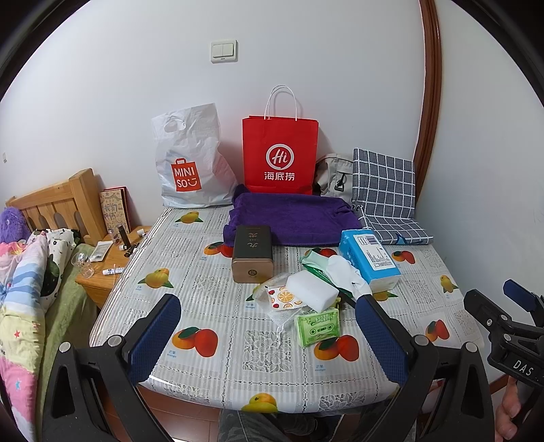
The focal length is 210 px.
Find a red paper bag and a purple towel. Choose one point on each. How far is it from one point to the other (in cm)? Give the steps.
Red paper bag: at (280, 148), depth ≈ 59.2 cm
Purple towel: at (299, 220), depth ≈ 61.0 cm
Gap in the image plane ≈ 22.6 cm
Depth gap = 61.0 - 59.2 = 1.8 cm
Straight-line distance = sqrt(gap in the image plane^2 + depth gap^2) = sqrt(22.6^2 + 1.8^2) = 22.7 cm
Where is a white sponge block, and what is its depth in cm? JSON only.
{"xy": [312, 290], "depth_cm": 32.8}
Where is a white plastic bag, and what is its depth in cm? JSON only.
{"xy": [195, 175], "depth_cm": 54.9}
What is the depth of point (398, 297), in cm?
39.0
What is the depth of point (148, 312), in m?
0.34
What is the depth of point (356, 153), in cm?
57.9
